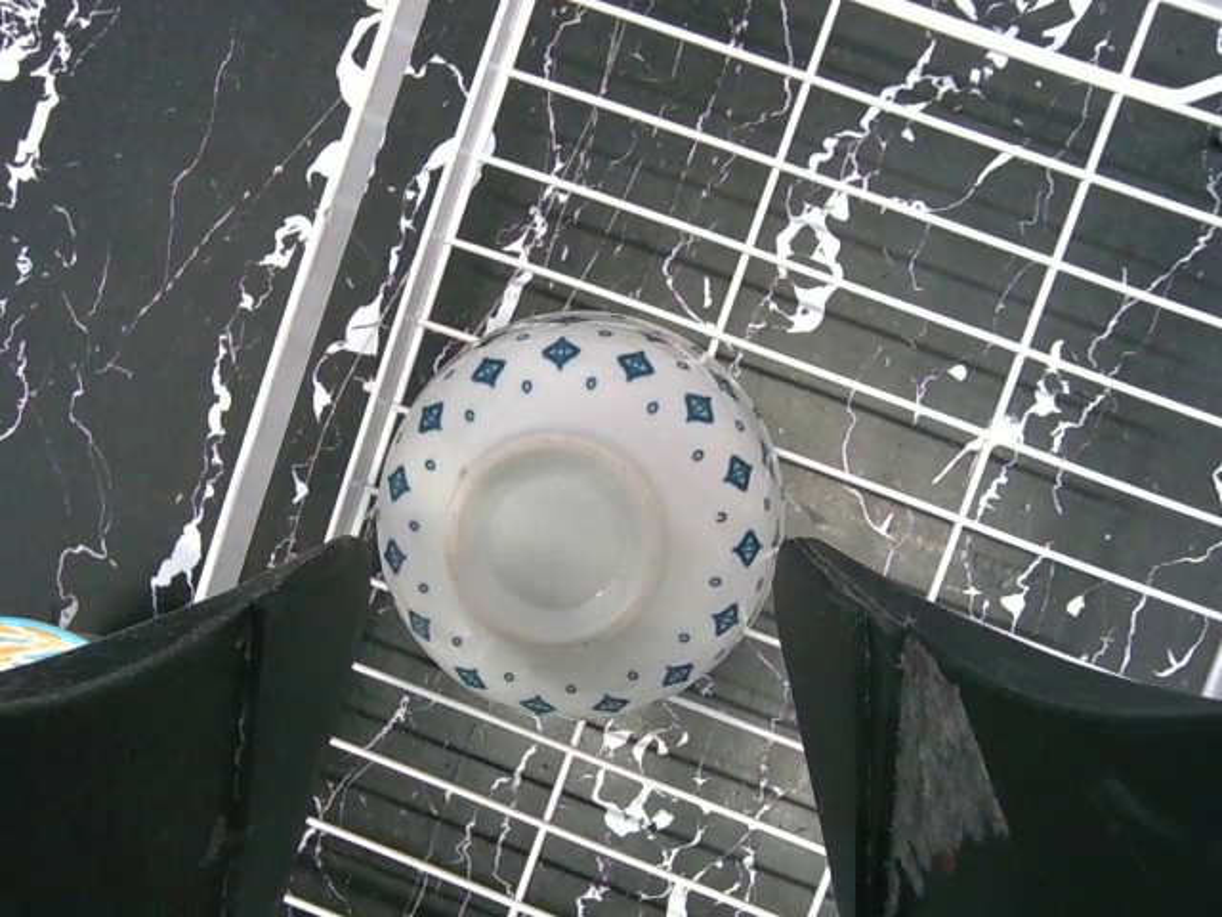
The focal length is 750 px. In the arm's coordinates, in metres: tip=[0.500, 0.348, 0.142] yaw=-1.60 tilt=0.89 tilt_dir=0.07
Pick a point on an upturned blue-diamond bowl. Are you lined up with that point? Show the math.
Upturned blue-diamond bowl: at (573, 516)
Going straight down, the gripper lands at: (581, 542)
Gap right in the picture ~ -0.002 m
Gap up in the picture ~ 0.006 m
Picture right, in the arm's axes = (cos(yaw), sin(yaw)) = (cos(-1.60), sin(-1.60)) = (-0.029, -1.000)
Picture up, in the arm's axes = (-sin(yaw), cos(yaw)) = (1.000, -0.029)
Move = gap right * picture right + gap up * picture up = -0.002 * (-0.029, -1.000) + 0.006 * (1.000, -0.029) = (0.006, 0.002) m
New position = tip + move = (0.500, 0.348) + (0.006, 0.002) = (0.506, 0.350) m
Distance to move = sqrt(0.006**2 + 0.002**2) = 0.006 m
Lined up (within 0.02 m)? 0.006 < 0.02, so yes
